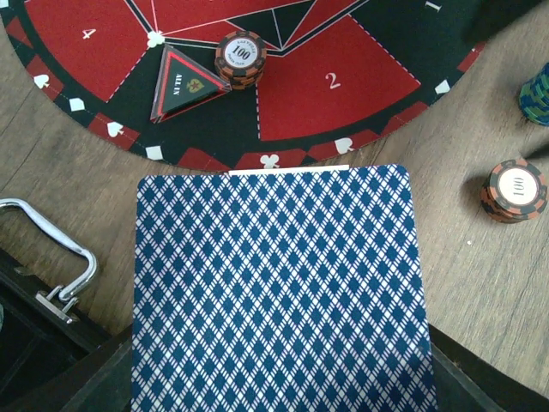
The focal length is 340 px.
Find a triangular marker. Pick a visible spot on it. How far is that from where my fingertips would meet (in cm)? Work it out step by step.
Where the fingertips would meet: at (280, 331), depth ≈ 9.5 cm
Triangular marker: at (185, 85), depth ≈ 27.4 cm
Forward = object depth − fingertip depth = 27.4 − 9.5 = 17.9 cm
Right of the fingertips ≈ -7.6 cm
Down from the fingertips ≈ -13.6 cm
Distance = √(forward² + right² + down²) = √(17.9² + (-7.6)² + (-13.6)²) = 23.7 cm
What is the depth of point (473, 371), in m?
0.062
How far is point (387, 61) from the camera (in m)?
0.276
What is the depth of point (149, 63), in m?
0.287
